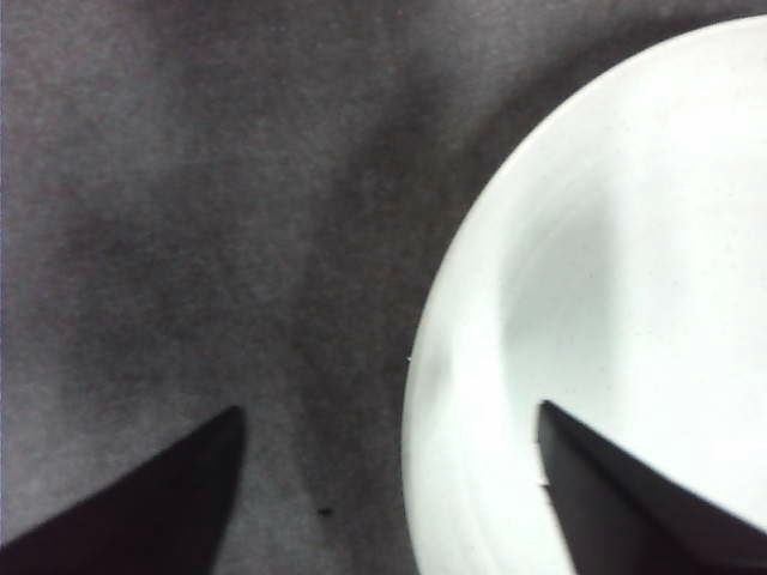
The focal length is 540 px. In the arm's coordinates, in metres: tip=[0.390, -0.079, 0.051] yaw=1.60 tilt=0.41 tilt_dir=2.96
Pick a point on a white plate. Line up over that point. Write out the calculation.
White plate: at (601, 288)
Spot straight below the gripper: (394, 414)
Error right in the picture ≈ 0.060 m
Error up in the picture ≈ 0.030 m
Picture right, in the arm's axes = (cos(yaw), sin(yaw)) = (cos(1.60), sin(1.60)) = (-0.029, 1.000)
Picture up, in the arm's axes = (-sin(yaw), cos(yaw)) = (-1.000, -0.029)
Move = error right * picture right + error up * picture up = 0.060 * (-0.029, 1.000) + 0.030 * (-1.000, -0.029) = (-0.032, 0.059) m
Goal = tip + move = (0.390, -0.079) + (-0.032, 0.059) = (0.358, -0.020) m
Length of the move = sqrt((-0.032)^2 + 0.059^2) = 0.067 m
Lined up before the move (within 0.02 m)? 0.067 >= 0.02, so no
